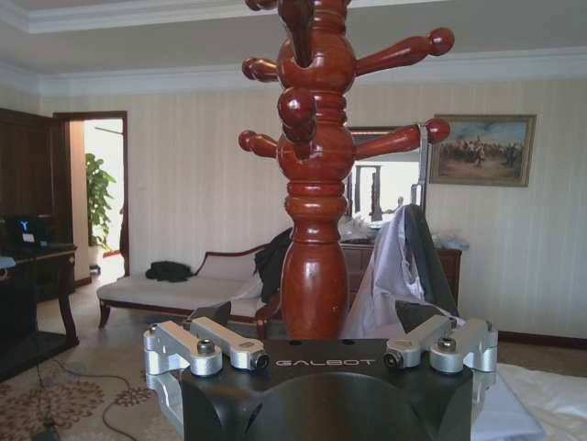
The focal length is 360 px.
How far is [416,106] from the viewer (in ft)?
10.668

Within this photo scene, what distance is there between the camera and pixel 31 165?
3717mm

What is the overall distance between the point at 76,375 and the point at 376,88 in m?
3.330

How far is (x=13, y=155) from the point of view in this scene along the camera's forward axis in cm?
353.5

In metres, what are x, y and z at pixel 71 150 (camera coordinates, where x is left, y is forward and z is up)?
(2.626, 4.207, 0.880)

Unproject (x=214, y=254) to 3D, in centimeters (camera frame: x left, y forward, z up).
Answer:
(83.7, 372.0, -29.6)

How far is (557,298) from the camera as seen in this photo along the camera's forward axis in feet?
10.331

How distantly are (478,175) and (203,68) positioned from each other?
111.52 inches

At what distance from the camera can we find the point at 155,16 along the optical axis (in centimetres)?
261.8

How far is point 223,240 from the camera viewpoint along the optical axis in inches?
148.13

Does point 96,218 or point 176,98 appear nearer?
point 176,98

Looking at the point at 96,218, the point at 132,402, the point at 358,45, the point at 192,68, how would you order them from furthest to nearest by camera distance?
the point at 96,218 > the point at 192,68 > the point at 358,45 > the point at 132,402

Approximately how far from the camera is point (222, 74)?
360.8cm

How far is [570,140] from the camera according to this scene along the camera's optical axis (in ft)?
9.891

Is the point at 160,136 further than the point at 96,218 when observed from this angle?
No

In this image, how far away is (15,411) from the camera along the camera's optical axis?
207.0 cm

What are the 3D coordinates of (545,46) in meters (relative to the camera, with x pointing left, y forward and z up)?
(-2.038, 2.924, 1.458)

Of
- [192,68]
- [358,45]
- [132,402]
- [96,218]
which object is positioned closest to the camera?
[132,402]

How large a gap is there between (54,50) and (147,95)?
0.855 m

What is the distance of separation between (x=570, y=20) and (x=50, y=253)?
13.262ft

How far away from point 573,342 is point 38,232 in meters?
4.468

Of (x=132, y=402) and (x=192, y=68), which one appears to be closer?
(x=132, y=402)

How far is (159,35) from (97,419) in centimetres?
273.1
